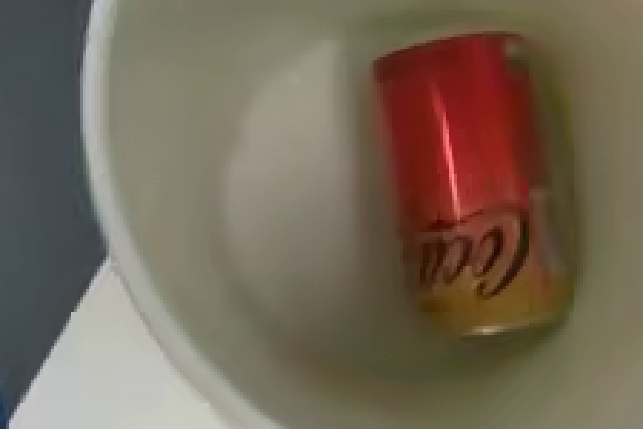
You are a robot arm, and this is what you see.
In real life, the can @ <470, 184> is about 11.5 cm long.
Width-wise, the can @ <470, 184> comes in at 5.9 cm.
